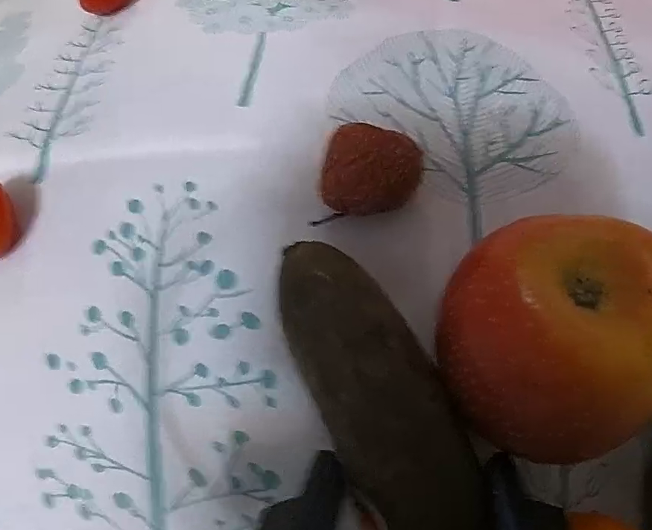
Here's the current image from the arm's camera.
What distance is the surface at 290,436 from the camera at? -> 12.5 cm
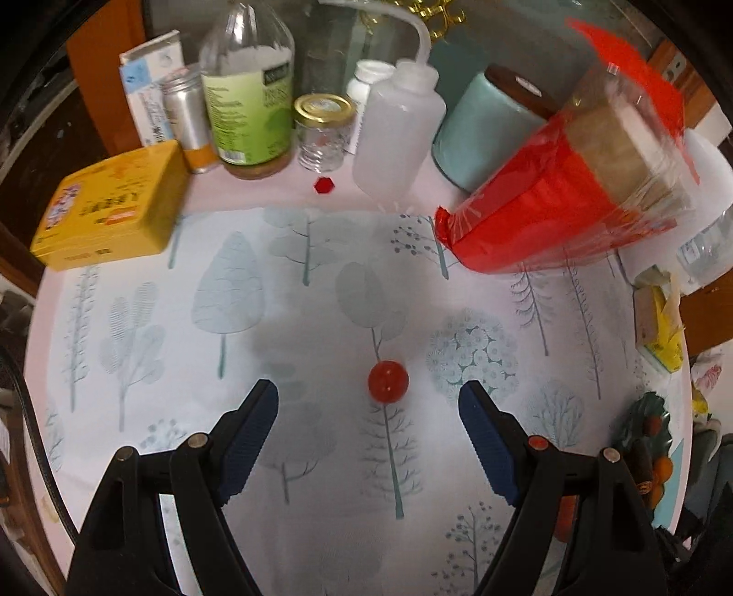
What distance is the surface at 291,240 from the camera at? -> 22.0 cm
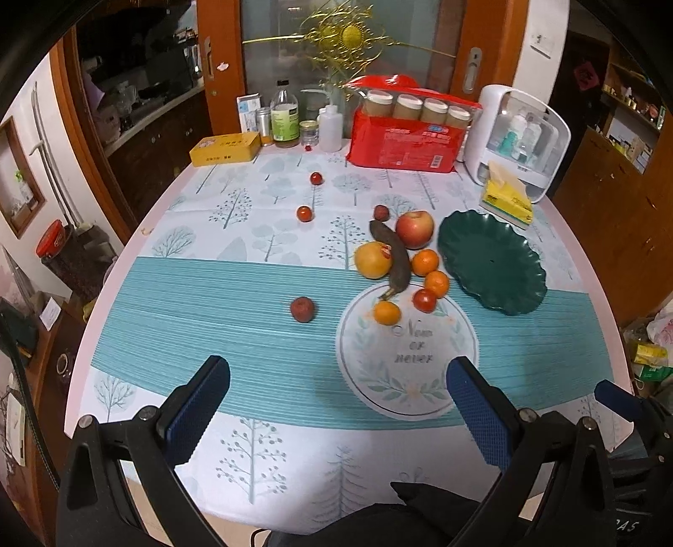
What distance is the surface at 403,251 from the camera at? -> 38.6 cm
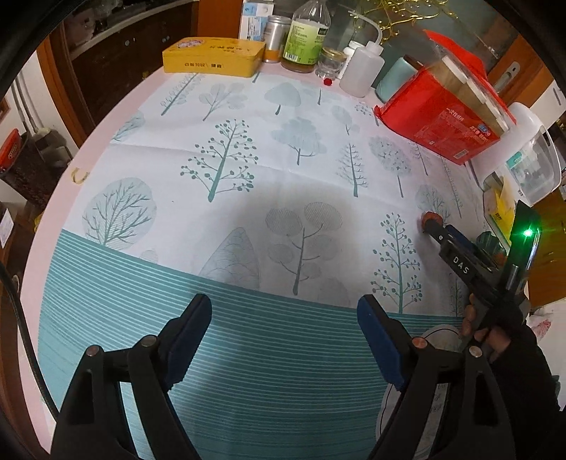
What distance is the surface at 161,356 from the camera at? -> 6.5 cm
